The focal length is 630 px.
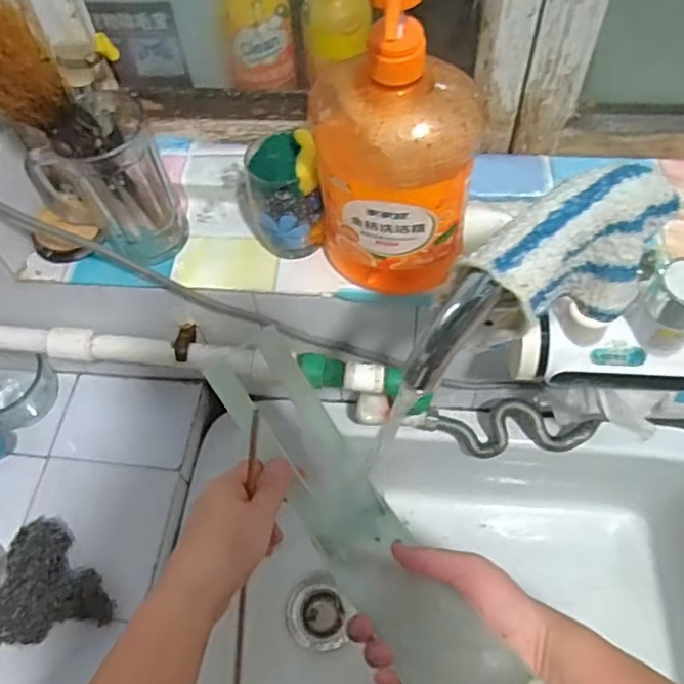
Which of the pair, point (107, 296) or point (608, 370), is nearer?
point (608, 370)

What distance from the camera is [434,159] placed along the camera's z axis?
0.408m

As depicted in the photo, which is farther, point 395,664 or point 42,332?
point 42,332

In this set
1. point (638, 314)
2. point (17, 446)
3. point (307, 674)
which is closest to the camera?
point (638, 314)

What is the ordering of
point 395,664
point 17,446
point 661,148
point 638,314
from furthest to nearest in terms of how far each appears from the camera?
1. point 17,446
2. point 661,148
3. point 638,314
4. point 395,664

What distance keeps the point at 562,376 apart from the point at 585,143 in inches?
8.61

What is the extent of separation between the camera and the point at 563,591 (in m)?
0.807

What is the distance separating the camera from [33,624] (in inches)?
22.31

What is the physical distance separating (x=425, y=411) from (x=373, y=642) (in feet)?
0.965

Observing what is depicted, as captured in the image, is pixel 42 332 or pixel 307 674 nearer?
pixel 42 332

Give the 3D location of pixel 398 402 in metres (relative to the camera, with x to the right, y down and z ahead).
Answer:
(0.060, 0.064, 0.667)

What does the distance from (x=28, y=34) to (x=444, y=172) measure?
0.938ft

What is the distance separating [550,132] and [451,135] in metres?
0.218

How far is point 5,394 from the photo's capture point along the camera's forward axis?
2.379ft

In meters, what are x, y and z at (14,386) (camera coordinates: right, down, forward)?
(-0.380, 0.051, 0.730)

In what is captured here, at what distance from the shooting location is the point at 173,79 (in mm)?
610

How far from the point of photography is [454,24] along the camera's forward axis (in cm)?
52.8

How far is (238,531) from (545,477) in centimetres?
56.6

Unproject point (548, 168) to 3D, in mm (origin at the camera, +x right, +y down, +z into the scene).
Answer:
(193, -163, 587)

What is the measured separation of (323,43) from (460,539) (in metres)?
0.622

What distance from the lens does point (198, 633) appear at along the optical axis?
354 mm

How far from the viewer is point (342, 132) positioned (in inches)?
16.28

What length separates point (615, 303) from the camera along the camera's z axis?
35.0cm
